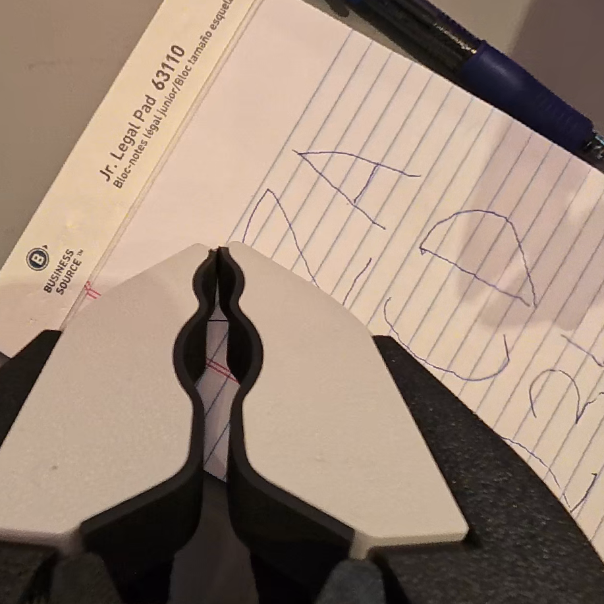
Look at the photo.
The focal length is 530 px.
Checking: how far is the surface at (x=96, y=79) from my camera right now?
=> I'd estimate 0.14 metres.
depth of the white lined notepad @ (x=447, y=170)
=> It's 0.16 metres away.
How far into the scene is the surface at (x=465, y=174), counting from the camera?
=> Looks like 0.16 metres.
Need the farther of the surface at (x=153, y=447) and the surface at (x=489, y=81) from the camera.
=> The surface at (x=489, y=81), by depth.
Which object lies further away from the lens, the surface at (x=398, y=411) or the surface at (x=462, y=87)?
=> The surface at (x=462, y=87), I'd say.
What's the z-distance of the surface at (x=2, y=396) from the camera?
=> I'd estimate 0.08 metres.
The white lined notepad @ (x=447, y=170) is how far from the surface at (x=398, y=411)?
=> Best guess: 0.09 metres.
how far is the surface at (x=96, y=79) from the surface at (x=462, y=87) in real life
=> Around 0.11 metres, point to point.
